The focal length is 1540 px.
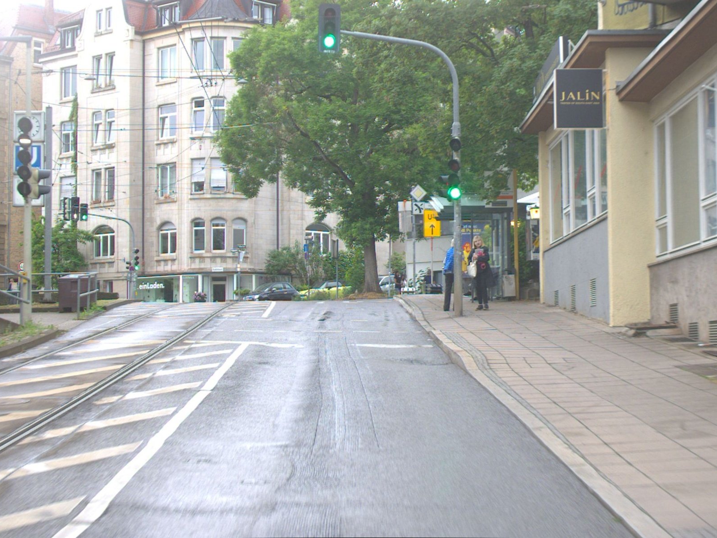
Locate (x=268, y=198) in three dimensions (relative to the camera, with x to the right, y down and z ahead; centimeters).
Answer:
(-466, -363, 7971)

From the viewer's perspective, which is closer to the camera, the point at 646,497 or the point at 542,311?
the point at 646,497

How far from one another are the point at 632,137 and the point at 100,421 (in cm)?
1497

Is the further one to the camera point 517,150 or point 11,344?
point 517,150

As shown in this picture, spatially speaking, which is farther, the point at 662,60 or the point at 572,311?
the point at 572,311

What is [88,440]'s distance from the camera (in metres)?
11.2

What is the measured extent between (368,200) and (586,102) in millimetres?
45543

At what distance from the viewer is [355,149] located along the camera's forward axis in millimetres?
68584

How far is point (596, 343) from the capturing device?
22326 millimetres

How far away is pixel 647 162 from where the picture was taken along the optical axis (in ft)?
83.6

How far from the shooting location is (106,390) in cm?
1523

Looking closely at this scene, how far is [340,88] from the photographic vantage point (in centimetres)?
6894

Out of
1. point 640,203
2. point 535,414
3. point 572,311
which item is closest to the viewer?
point 535,414

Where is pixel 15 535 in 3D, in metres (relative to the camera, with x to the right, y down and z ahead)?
(-1.68, 1.30, 7.51)

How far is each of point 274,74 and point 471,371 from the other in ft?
171

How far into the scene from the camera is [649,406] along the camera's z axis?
1391 cm

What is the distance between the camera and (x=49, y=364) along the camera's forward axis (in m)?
18.7

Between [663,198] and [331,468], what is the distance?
16377mm

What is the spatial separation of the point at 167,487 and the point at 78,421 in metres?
3.31

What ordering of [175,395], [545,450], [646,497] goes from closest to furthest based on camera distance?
1. [646,497]
2. [545,450]
3. [175,395]

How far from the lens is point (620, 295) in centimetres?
2587

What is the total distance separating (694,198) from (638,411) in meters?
12.4

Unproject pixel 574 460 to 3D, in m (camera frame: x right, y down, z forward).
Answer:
(1.52, 1.34, 10.81)
